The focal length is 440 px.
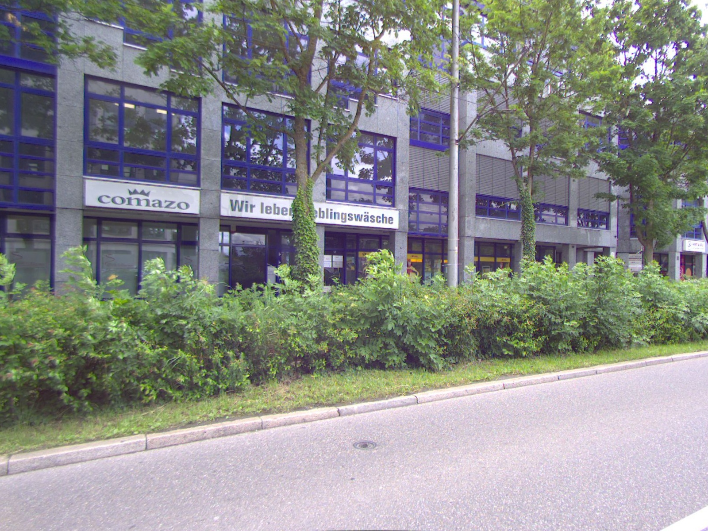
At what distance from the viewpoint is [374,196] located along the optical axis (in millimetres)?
17427

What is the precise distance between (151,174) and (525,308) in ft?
37.9

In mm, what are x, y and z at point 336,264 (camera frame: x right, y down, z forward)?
(-757, -39, 19383)

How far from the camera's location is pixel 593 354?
24.9ft

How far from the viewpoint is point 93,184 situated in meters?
12.7

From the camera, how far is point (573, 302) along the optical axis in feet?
25.5

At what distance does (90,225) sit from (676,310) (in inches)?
685

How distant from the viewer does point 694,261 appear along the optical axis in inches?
1197

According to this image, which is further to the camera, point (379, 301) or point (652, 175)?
point (652, 175)

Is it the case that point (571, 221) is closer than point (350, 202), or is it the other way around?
point (350, 202)

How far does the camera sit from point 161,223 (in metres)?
16.4

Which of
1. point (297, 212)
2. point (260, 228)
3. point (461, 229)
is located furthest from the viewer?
point (461, 229)

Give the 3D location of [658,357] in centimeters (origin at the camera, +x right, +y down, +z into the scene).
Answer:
(570, 165, 788)

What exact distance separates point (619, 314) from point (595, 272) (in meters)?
1.08

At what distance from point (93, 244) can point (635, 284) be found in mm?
16304

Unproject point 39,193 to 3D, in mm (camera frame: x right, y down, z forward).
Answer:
(-8883, -1961, 12784)

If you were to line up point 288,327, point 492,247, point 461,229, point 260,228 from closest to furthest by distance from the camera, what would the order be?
point 288,327 → point 260,228 → point 461,229 → point 492,247

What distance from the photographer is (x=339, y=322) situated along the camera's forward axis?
6.03m

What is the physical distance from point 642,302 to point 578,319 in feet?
8.93

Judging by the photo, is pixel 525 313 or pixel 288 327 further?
pixel 525 313

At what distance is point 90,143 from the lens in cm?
1291

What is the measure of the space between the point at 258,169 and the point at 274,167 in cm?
60

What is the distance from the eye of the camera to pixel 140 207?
1340 centimetres
